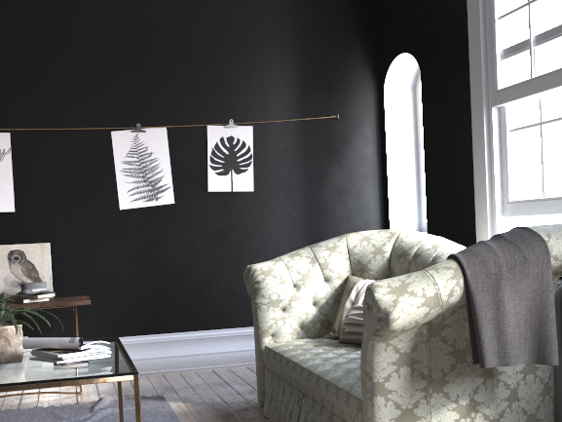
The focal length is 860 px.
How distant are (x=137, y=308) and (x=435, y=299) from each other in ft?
14.5

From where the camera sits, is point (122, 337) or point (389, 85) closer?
point (122, 337)

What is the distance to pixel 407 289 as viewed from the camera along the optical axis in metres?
3.37

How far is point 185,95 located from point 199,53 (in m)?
0.38

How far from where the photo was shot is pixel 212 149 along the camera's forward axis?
7525 mm

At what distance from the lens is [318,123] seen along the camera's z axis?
25.5 ft

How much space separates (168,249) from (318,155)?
62.3 inches

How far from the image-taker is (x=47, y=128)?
721 cm

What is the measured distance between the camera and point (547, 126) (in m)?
5.18

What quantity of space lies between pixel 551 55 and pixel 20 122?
4265mm

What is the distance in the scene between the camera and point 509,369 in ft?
12.0

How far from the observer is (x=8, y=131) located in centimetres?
714

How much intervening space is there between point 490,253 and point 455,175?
10.2 ft

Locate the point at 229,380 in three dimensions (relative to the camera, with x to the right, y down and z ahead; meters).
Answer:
(-0.41, 1.34, 6.76)

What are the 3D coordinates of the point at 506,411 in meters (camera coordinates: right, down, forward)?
(0.98, 0.87, 3.66)

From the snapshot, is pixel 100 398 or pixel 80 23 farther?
pixel 80 23

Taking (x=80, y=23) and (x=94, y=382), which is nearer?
(x=94, y=382)

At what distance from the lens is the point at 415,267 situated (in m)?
5.48

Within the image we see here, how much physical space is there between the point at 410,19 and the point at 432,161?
1.23 meters

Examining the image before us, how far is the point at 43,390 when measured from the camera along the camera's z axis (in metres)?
6.76

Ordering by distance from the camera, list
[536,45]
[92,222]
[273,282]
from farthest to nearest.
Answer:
[92,222], [273,282], [536,45]

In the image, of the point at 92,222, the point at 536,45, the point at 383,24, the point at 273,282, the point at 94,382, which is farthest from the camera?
the point at 383,24

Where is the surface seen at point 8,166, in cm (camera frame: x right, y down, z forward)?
(-222, -36, 712)
